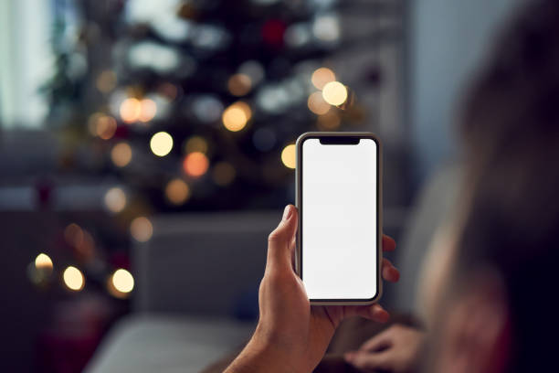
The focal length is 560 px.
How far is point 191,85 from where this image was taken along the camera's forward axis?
5.32 ft

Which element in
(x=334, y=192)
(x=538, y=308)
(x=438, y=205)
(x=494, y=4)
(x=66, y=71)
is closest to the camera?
(x=538, y=308)

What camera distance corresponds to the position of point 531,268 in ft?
0.78

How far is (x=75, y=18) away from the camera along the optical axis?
2.27m

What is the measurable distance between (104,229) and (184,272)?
100 cm

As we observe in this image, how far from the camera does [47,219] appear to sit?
73.3 inches

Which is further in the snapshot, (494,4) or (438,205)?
(494,4)

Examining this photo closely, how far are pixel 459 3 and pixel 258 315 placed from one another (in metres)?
1.57

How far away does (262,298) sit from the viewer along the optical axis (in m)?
0.39

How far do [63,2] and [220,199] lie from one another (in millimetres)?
1237

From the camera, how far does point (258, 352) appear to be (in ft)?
1.23

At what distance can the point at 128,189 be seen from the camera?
5.59ft

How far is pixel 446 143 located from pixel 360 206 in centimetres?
134

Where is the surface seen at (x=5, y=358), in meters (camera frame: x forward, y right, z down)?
(1.63, -0.81, 0.51)

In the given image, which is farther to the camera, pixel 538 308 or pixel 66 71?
pixel 66 71

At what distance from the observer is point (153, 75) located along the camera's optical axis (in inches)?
63.8

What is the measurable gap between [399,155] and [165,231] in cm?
135

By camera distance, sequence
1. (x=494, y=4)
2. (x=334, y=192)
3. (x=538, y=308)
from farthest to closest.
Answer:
(x=494, y=4) > (x=334, y=192) > (x=538, y=308)

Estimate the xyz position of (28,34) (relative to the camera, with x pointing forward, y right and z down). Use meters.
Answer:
(2.31, -1.04, -0.63)

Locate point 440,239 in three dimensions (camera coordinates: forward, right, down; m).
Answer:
(0.30, 0.09, 0.03)

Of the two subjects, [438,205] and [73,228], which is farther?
[73,228]

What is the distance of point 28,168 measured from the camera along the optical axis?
7.74ft

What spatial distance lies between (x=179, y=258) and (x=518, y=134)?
105 cm
